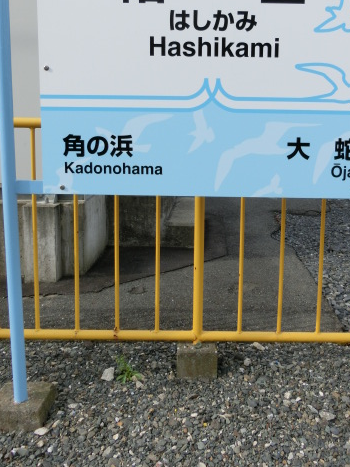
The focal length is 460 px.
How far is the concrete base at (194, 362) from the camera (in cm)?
213.7
